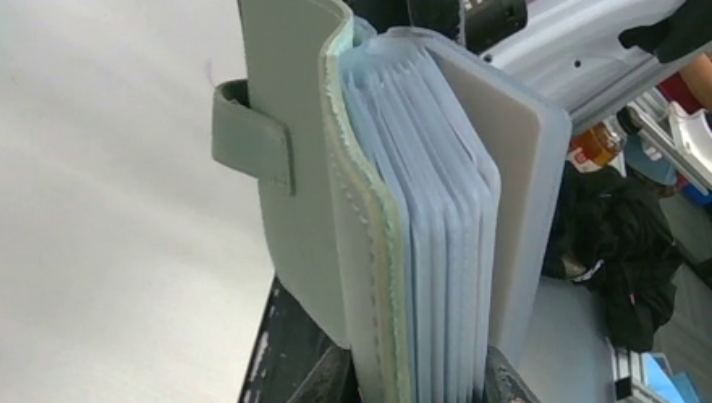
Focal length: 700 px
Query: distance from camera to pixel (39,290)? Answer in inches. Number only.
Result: 19.6
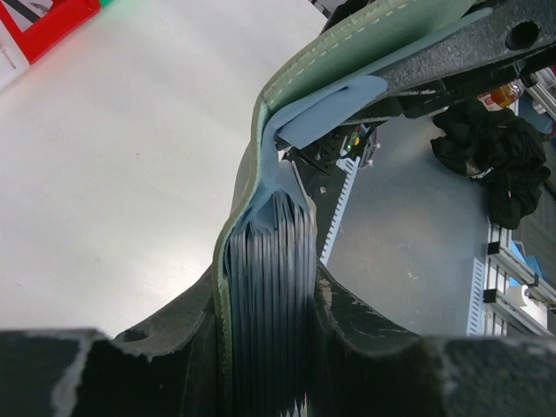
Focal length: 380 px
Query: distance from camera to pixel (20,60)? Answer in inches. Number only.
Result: 15.1
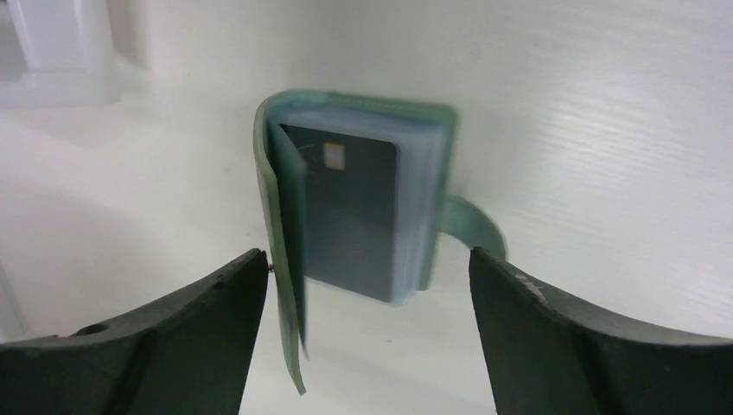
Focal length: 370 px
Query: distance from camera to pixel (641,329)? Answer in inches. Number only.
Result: 2.8
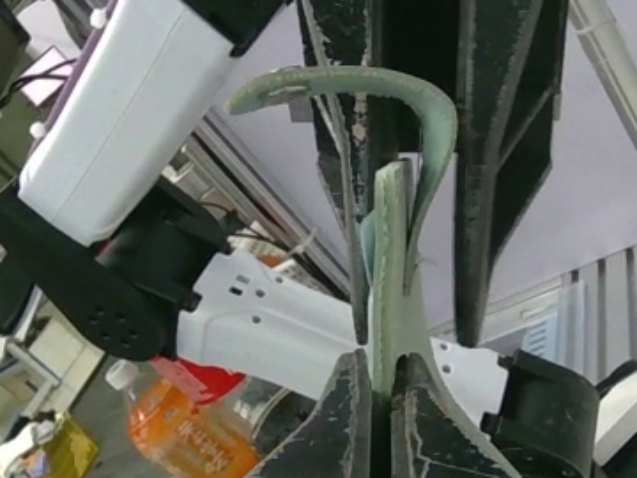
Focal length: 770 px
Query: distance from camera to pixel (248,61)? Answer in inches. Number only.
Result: 28.8
